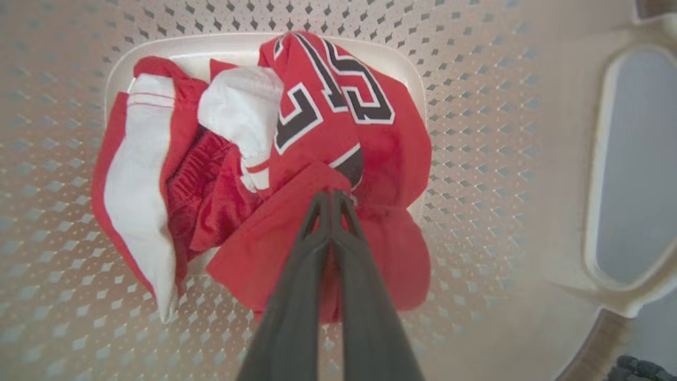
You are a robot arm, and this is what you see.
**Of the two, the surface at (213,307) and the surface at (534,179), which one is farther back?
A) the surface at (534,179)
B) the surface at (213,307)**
B

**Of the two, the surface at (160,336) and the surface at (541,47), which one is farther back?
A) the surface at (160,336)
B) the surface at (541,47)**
A

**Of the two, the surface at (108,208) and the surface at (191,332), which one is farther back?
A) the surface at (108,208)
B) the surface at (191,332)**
B

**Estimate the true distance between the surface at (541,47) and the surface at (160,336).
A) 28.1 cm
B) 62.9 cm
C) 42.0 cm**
A

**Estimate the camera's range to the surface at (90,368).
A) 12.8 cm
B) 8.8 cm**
A

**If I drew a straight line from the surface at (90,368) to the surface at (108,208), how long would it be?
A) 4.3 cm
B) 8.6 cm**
B

